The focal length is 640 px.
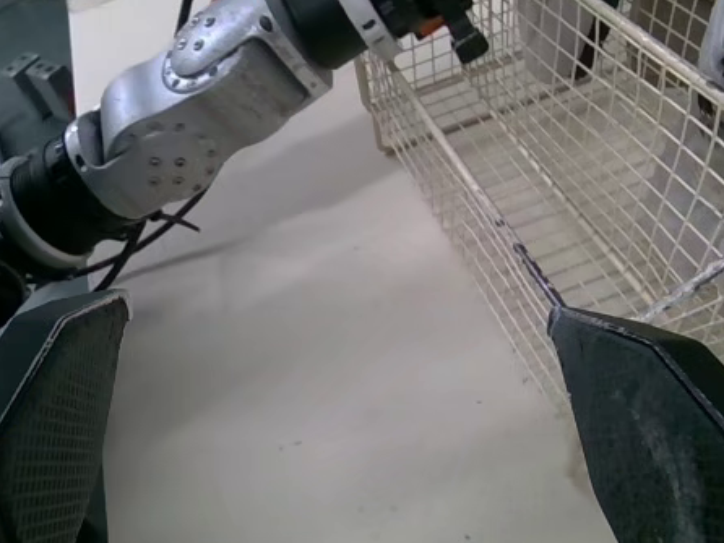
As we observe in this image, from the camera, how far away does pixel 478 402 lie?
291mm

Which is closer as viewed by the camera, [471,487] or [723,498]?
[723,498]

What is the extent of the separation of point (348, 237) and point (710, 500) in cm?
30.8

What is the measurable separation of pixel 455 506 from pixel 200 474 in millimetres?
119

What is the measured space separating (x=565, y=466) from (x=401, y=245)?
147mm

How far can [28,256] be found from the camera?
1.010ft

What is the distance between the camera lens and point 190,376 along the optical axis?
329 mm

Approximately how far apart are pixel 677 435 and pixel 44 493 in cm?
7.2

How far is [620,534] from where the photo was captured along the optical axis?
0.084 metres

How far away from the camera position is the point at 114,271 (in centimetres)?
37.4

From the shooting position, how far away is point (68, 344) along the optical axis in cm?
7.4

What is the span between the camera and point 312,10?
0.262m

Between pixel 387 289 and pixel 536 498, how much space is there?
130 millimetres

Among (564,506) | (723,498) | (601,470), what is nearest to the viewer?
(723,498)

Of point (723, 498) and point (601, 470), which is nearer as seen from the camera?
point (723, 498)

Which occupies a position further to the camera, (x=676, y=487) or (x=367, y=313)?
(x=367, y=313)

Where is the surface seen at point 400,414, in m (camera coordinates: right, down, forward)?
(0.017, 0.066, 0.294)

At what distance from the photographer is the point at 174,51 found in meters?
0.270

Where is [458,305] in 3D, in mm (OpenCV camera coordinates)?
(48, 17, 326)

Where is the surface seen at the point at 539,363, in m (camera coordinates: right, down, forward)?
(0.080, 0.042, 0.296)

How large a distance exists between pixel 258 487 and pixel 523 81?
0.294 metres

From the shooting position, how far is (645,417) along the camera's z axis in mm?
80

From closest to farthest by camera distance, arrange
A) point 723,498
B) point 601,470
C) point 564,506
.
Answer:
point 723,498, point 601,470, point 564,506
